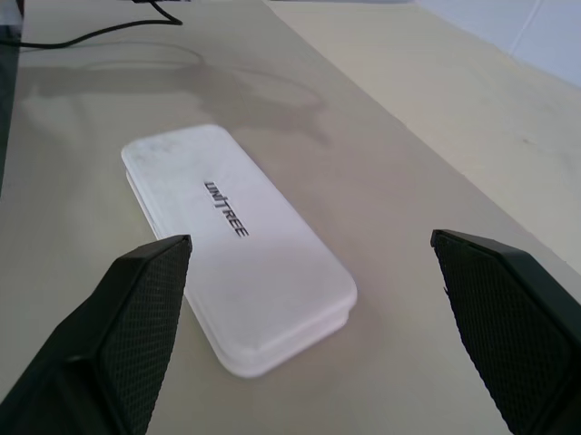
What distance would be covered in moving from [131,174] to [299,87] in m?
0.25

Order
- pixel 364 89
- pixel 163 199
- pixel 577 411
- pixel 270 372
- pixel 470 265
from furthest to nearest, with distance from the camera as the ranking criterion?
pixel 364 89 > pixel 163 199 > pixel 270 372 > pixel 470 265 > pixel 577 411

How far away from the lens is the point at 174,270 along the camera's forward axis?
0.09 metres

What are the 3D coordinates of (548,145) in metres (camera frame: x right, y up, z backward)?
(0.321, 0.088, -0.430)

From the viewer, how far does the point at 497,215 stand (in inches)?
12.45

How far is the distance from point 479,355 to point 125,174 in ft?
0.92

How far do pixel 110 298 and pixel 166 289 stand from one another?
0.69 inches

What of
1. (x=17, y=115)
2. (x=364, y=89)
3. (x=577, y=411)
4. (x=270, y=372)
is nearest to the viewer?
(x=577, y=411)

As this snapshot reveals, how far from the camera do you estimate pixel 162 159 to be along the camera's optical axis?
281mm

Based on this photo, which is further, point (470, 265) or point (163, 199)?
point (163, 199)

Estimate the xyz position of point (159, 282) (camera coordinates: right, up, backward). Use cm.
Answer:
(-2.7, -1.4, -7.7)

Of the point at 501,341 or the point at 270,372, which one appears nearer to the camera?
the point at 501,341

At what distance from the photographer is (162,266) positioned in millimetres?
81

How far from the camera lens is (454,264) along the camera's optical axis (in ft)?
0.30

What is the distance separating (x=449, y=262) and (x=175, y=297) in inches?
2.79

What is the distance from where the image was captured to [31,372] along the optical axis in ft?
0.18

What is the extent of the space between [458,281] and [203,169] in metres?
0.23

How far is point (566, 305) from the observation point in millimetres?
62

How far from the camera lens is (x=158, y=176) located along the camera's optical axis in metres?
0.27

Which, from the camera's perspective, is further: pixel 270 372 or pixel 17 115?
pixel 17 115

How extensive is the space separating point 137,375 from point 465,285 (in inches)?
2.90

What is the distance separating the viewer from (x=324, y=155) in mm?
341

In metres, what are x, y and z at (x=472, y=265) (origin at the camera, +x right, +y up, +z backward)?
(0.043, -0.011, -0.081)
